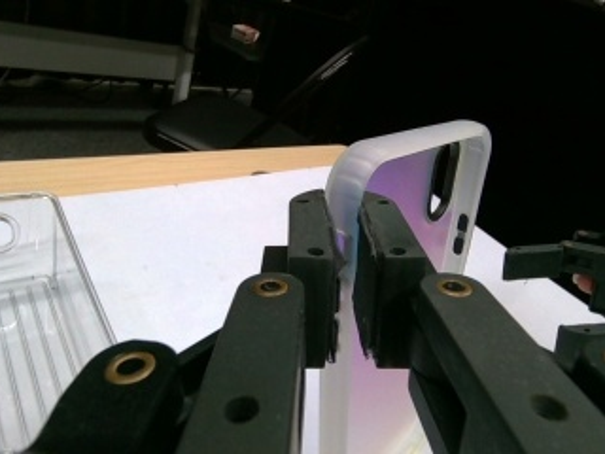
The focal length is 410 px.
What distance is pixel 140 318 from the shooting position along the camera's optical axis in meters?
0.30

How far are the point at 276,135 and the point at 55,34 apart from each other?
944 millimetres

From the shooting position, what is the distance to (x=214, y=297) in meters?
0.34

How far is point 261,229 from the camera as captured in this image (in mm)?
438

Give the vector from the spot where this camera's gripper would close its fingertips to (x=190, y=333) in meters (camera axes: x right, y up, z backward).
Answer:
(-0.096, -0.077, -0.195)

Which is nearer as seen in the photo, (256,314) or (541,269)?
(256,314)

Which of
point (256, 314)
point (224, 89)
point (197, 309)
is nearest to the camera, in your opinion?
point (256, 314)

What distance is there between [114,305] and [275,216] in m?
0.20

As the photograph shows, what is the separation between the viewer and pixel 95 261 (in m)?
0.33

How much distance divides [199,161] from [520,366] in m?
0.53

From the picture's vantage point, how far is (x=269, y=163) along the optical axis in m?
0.60

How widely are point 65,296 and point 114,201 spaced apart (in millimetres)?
126

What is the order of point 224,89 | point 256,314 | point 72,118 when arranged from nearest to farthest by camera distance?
1. point 256,314
2. point 72,118
3. point 224,89

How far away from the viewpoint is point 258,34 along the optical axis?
6.712ft

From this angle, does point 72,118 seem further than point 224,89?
No

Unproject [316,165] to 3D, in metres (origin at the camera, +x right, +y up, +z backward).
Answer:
(0.023, 0.096, -0.642)

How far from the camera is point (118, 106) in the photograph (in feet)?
6.29

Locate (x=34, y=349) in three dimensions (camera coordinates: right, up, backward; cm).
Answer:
(-16.7, -7.6, -25.9)

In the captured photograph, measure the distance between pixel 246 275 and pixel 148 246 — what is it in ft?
0.29

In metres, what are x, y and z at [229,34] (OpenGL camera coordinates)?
(-0.347, 0.920, -1.969)

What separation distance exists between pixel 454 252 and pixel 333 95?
1.21m

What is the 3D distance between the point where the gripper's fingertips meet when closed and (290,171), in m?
0.46

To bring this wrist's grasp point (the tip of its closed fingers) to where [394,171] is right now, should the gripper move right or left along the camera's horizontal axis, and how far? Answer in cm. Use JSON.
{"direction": "right", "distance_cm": 2.0}

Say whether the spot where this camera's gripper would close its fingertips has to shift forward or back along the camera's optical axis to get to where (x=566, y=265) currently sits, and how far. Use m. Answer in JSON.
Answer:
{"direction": "forward", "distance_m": 0.164}

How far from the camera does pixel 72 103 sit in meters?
1.80

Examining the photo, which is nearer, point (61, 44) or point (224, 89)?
point (61, 44)

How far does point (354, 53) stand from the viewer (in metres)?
0.84
